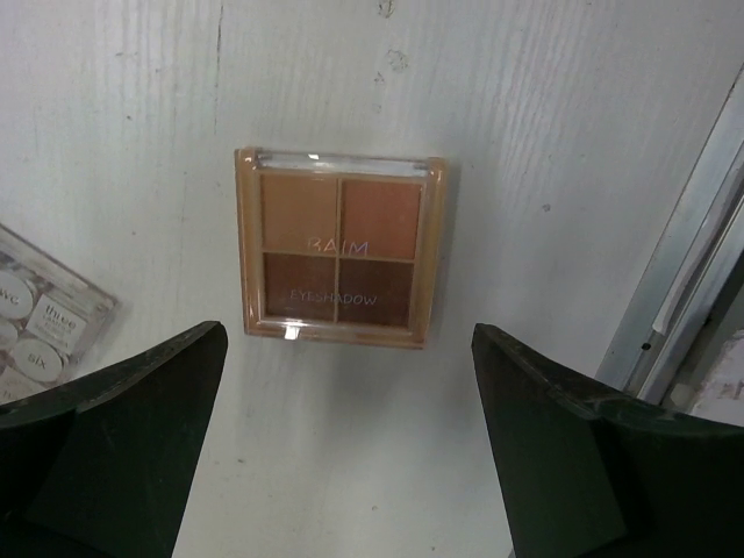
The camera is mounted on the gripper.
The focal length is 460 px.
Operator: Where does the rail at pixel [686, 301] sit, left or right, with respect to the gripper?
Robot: right
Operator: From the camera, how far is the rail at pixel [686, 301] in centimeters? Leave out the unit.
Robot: 16
